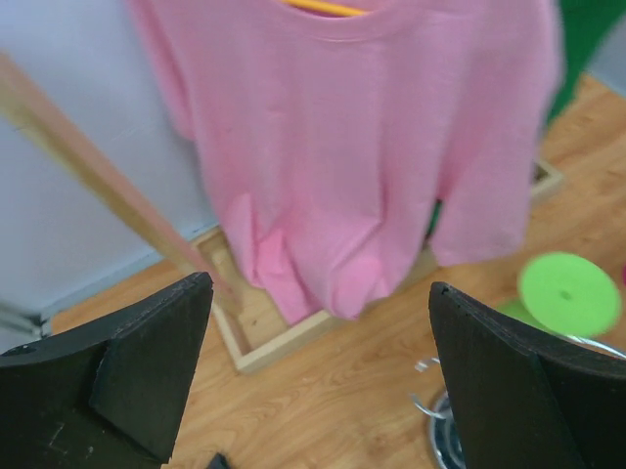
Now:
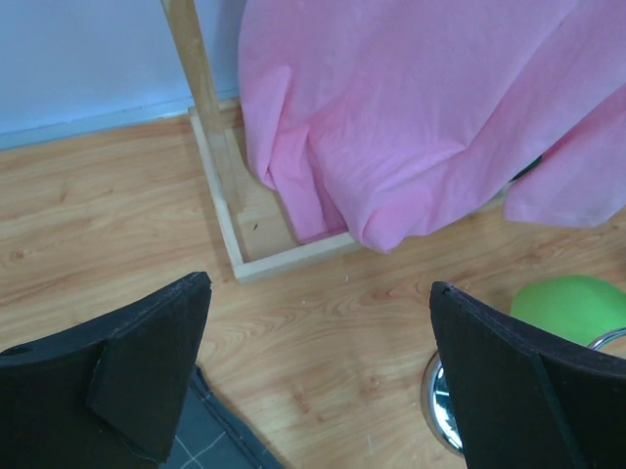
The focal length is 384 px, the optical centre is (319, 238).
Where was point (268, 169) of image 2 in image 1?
[255, 273]
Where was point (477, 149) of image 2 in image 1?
[389, 218]
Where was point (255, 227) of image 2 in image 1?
[254, 322]
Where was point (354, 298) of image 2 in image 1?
[348, 366]
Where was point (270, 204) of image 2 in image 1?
[263, 301]
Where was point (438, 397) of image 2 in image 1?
[440, 444]
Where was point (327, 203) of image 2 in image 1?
[307, 289]
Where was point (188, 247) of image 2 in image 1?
[204, 353]
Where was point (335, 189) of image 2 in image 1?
[306, 276]
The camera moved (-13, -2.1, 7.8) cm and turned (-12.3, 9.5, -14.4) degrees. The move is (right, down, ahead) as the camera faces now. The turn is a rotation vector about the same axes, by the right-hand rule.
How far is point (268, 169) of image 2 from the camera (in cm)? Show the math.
Same point in image 1: (255, 273)
Lens distortion: small
Corrected for the turn = (255, 273) rotated by (12.3, -9.5, 14.4) degrees = (190, 164)
Shift in x = 190 - 268 = -78 px
Pixels from centre = 190 - 319 = -129 px
Depth = (focal length · move right - pixels from centre · move ahead) / shift = (384 · (-13) - (-129) · 7.8) / (-78) = (-4992 - (-1006.2)) / (-78) = -3985.8 / (-78) = 51.1 cm
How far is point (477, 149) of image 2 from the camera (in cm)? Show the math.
Same point in image 1: (389, 218)
Lens distortion: small
Corrected for the turn = (389, 218) rotated by (12.3, -9.5, 14.4) degrees = (339, 145)
Shift in x = 339 - 477 = -138 px
Pixels from centre = 339 - 319 = 20 px
Depth = (focal length · move right - pixels from centre · move ahead) / shift = (384 · (-13) - 20 · 7.8) / (-138) = (-4992 - 156) / (-138) = -5148 / (-138) = 37.3 cm
